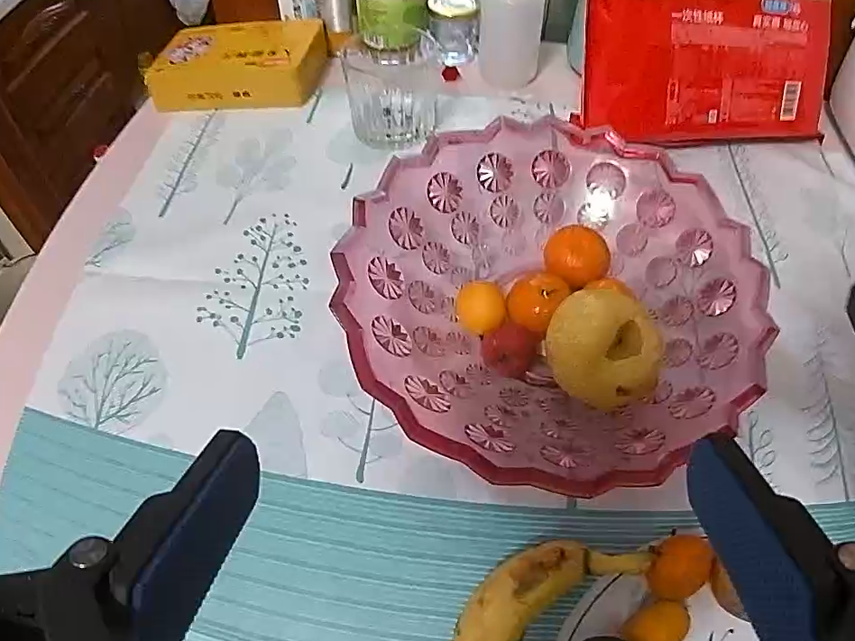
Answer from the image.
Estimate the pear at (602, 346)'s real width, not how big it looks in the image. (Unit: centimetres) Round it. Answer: I'd say 7 centimetres.
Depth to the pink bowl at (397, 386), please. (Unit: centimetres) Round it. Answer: I'd estimate 29 centimetres.
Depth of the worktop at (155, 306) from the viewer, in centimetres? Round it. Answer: Its depth is about 38 centimetres.
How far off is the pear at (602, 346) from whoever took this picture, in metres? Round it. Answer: It's about 0.30 metres away.
